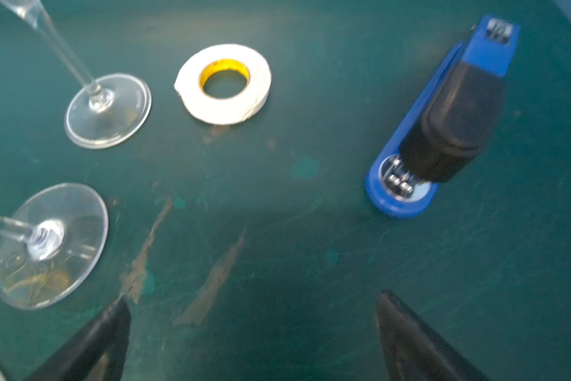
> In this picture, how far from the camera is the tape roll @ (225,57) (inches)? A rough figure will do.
8
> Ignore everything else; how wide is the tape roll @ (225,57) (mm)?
73
